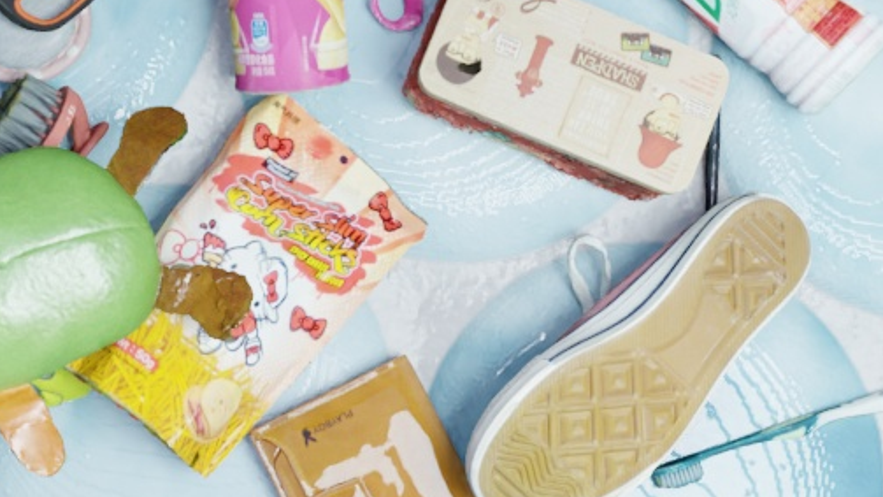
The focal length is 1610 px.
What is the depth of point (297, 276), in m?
0.90
